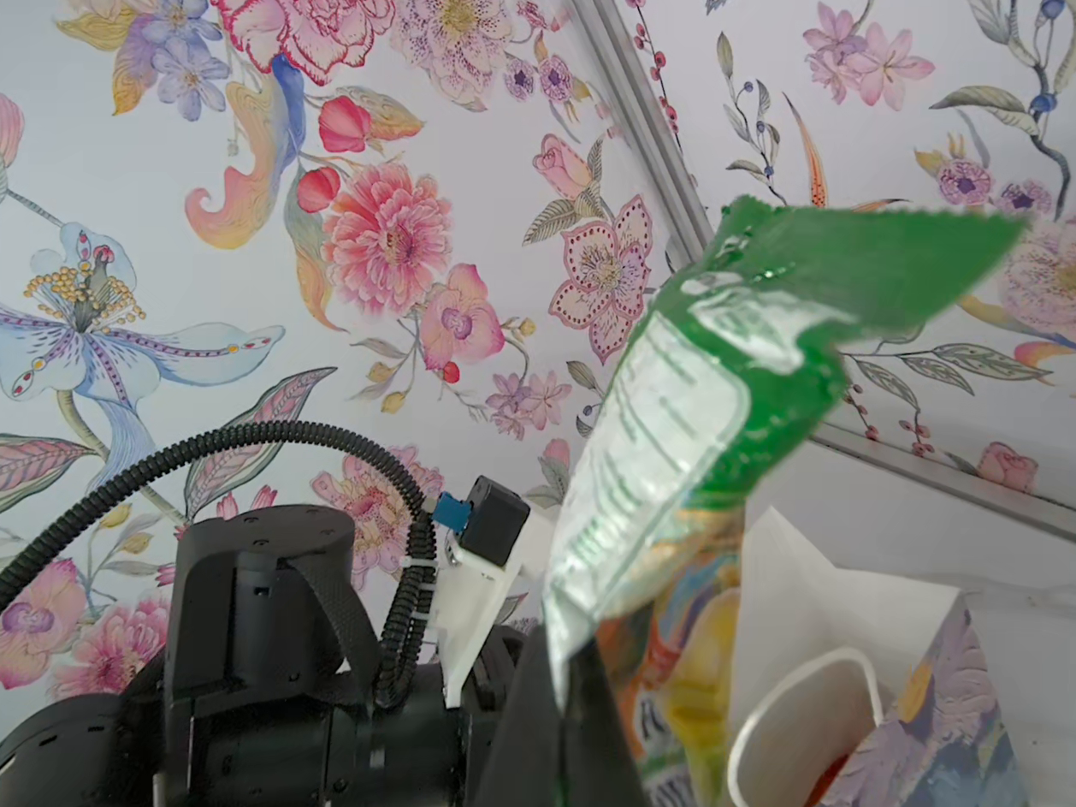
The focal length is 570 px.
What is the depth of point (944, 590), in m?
0.277
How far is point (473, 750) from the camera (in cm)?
24.7
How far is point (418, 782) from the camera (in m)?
0.258
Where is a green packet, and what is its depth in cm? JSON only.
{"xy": [682, 396], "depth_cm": 8.0}
